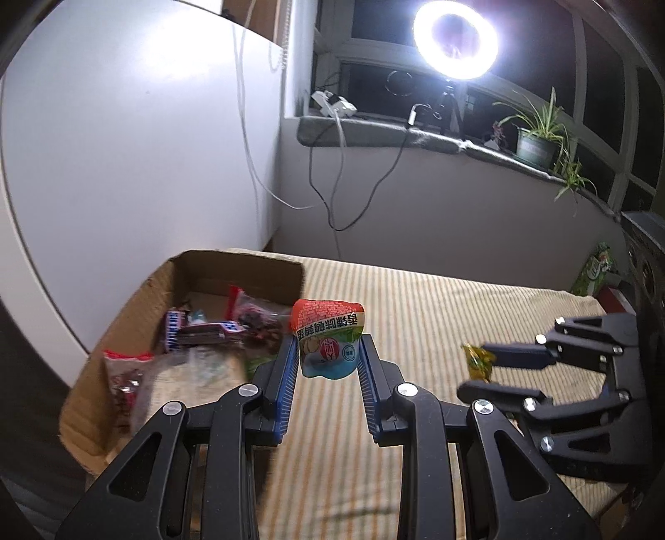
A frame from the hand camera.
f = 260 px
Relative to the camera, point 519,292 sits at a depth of 349 mm.
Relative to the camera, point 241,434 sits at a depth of 58 mm.
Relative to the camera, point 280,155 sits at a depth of 610 mm.
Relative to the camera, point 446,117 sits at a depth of 582 mm.
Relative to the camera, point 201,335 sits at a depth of 200 mm.
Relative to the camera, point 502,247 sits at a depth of 654 mm.
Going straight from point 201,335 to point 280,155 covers 550 mm.
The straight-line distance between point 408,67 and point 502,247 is 1009 mm.
